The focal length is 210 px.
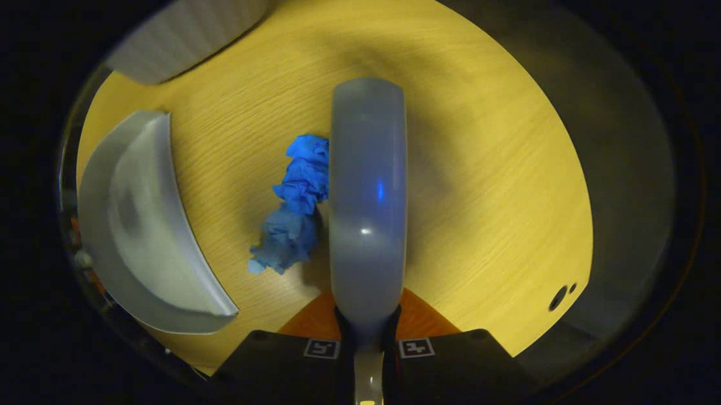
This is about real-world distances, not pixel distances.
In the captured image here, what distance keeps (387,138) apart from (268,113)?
9.1 centimetres

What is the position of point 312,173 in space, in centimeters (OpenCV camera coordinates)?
(-2.9, -2.0, 12.2)

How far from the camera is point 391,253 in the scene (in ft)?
0.294

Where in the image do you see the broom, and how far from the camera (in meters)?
(367, 192), 0.086 meters

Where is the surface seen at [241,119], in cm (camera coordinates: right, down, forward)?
(-8.4, -6.6, 11.8)

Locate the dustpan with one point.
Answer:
(141, 224)

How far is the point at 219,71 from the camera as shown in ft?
0.351

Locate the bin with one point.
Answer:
[200,23]

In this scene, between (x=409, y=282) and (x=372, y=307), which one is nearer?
(x=372, y=307)

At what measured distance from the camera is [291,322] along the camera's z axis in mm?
86

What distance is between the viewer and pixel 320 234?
0.135 metres

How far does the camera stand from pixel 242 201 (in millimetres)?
127

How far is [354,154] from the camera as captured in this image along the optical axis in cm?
8.6

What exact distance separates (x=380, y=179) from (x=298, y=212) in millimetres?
64

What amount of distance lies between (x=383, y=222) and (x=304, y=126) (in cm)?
8.8

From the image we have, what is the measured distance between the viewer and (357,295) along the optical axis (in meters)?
0.092

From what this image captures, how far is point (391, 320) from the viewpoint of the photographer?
0.093 metres

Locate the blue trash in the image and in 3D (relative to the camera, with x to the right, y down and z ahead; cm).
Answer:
[294,208], at (-4.1, 0.4, 12.5)

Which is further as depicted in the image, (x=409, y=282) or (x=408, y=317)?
(x=409, y=282)

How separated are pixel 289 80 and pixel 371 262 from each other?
0.470 feet
